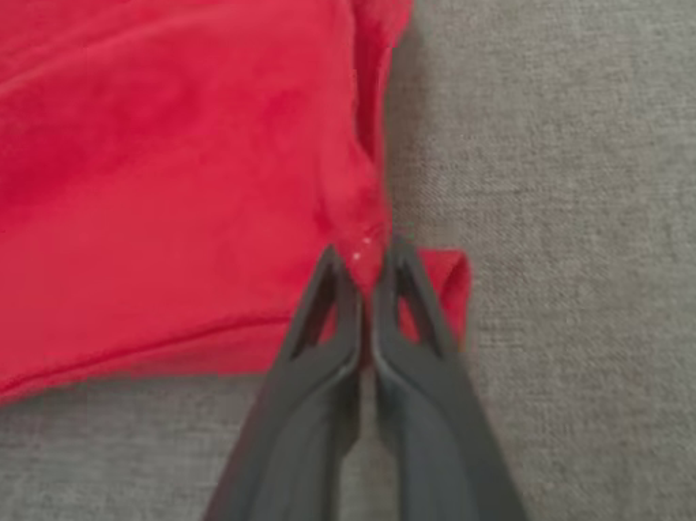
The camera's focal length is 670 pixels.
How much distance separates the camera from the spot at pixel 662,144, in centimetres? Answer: 14.3
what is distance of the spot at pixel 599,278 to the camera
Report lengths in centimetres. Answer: 13.0
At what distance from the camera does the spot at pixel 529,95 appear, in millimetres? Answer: 160
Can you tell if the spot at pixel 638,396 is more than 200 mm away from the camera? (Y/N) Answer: N
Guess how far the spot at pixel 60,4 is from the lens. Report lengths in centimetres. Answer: 19.0
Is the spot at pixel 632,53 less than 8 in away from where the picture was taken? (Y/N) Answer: Y
